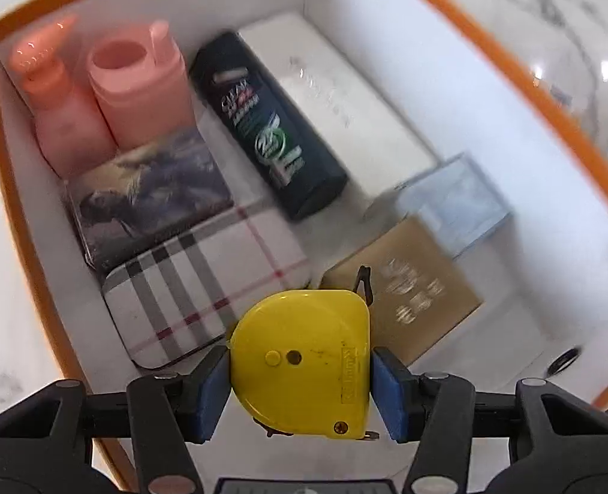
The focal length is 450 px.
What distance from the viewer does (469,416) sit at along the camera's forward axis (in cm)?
8.4

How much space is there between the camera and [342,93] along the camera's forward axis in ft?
0.834

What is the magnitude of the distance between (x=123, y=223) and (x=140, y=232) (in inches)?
0.44

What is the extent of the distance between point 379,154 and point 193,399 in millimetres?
177

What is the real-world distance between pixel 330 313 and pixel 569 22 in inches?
18.89

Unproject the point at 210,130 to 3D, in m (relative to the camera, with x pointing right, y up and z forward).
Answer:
(-0.057, 0.070, 0.264)

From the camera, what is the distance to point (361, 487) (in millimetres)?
62

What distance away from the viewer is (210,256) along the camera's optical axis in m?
0.220

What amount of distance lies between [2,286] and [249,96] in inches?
7.38

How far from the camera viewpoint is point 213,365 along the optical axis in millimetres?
126

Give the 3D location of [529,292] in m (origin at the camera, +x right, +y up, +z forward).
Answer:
(0.139, -0.028, 0.253)

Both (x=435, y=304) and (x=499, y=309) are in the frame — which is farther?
(x=499, y=309)

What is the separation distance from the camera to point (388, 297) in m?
0.200

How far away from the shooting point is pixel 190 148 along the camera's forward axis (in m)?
0.237

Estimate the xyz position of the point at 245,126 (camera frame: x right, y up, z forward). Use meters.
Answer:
(-0.033, 0.067, 0.246)

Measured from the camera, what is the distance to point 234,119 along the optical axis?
0.819 ft

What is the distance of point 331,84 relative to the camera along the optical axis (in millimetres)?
257

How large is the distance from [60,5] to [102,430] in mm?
213

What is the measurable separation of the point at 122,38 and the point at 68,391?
19.7 cm

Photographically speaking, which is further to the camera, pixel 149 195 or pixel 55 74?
pixel 149 195

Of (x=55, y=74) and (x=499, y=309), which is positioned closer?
(x=55, y=74)
